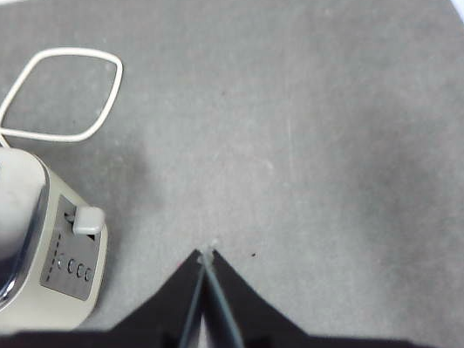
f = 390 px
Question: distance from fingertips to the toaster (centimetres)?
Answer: The toaster is 23.8 cm away.

